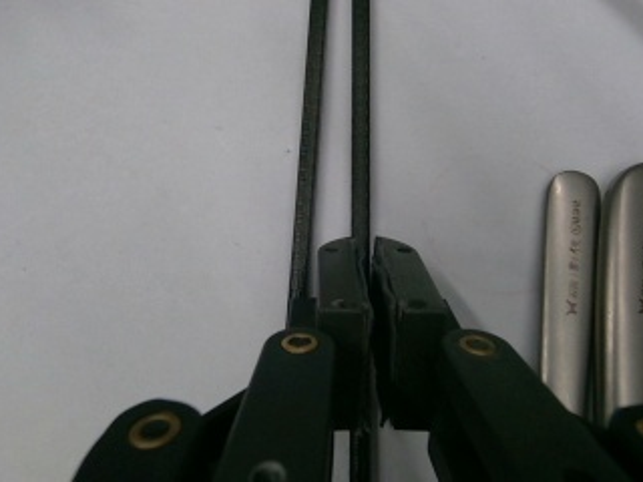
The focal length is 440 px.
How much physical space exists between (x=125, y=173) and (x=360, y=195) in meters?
0.069

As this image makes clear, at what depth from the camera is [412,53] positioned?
13.1 centimetres

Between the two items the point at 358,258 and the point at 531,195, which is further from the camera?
the point at 531,195

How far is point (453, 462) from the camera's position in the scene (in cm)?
6.5

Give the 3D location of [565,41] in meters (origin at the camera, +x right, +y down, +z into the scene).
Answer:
(0.071, -0.059, 0.128)

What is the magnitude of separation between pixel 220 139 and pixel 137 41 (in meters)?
0.048

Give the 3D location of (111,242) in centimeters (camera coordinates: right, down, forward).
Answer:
(-5.9, 0.0, 12.1)

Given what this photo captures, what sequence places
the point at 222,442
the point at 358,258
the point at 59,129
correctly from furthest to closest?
1. the point at 59,129
2. the point at 358,258
3. the point at 222,442

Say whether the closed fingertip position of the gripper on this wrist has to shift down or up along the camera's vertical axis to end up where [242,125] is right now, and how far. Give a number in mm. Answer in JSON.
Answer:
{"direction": "up", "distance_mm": 41}

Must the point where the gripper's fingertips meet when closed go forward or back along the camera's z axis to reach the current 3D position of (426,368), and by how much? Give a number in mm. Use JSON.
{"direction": "back", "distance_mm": 41}

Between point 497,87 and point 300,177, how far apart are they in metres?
0.062

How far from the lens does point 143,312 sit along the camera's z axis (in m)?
0.115

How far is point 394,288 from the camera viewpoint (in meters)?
0.076

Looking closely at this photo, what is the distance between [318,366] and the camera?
0.062 metres

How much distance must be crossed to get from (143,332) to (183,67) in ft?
0.268

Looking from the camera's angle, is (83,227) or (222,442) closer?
(222,442)

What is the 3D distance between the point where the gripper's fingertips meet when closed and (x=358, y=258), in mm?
22

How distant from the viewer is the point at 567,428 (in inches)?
1.98

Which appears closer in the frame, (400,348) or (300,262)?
(400,348)

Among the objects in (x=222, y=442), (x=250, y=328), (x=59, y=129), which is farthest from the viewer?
(x=59, y=129)

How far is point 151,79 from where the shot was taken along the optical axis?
0.446ft

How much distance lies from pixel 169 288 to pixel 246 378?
0.032 m

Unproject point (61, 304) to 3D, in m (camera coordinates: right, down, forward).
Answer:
(-0.070, 0.017, 0.117)

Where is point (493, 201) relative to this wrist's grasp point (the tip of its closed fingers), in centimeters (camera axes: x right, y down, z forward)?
(3.7, -1.7, 0.3)

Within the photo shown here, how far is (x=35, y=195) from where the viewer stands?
0.127m

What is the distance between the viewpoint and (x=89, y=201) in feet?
0.411
